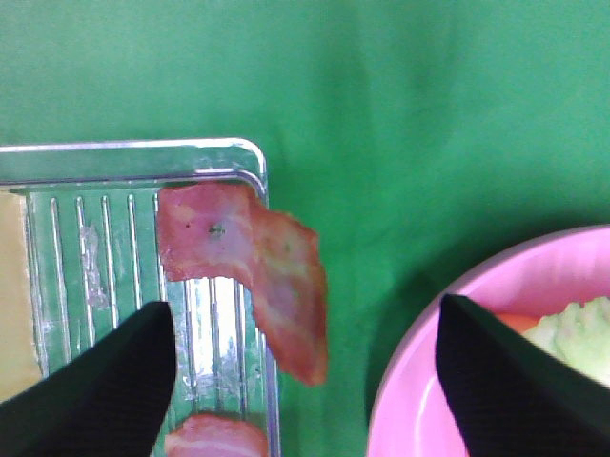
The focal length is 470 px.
Prompt: From the tips of the fingers, how far forward along the approach axis is the plate seen at (554, 270)? Measure in inches. Number only.
Response: 3.2

Prompt: Please report the left/right offset of the plate seen at (554, 270) from the gripper. Measure in inches. Number only. Count left as positive.
Response: -4.4

